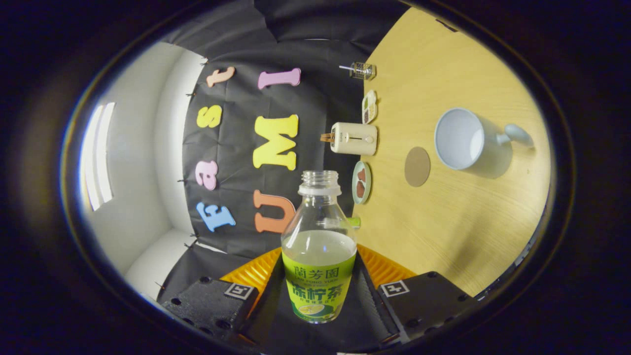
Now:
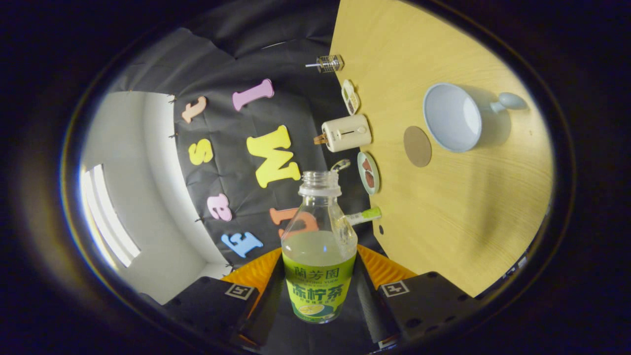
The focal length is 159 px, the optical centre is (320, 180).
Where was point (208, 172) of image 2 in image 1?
[209, 137]
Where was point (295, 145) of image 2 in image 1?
[301, 136]
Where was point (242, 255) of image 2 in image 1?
[211, 229]
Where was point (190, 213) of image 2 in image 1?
[175, 171]
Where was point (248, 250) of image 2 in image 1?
[218, 225]
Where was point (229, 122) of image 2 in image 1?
[247, 97]
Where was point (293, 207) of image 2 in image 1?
[279, 195]
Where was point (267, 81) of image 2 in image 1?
[297, 70]
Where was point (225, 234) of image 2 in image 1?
[201, 203]
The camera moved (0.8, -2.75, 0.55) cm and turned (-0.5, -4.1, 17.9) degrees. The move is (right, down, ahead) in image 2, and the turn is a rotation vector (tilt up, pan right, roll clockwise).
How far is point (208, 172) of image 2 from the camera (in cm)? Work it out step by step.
Match in image 1: (209, 137)
Lens distortion: too large to triangulate
Depth ≈ 93.2 cm
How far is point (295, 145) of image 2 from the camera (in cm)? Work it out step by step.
Match in image 1: (301, 136)
Lens distortion: too large to triangulate
Depth ≈ 85.7 cm
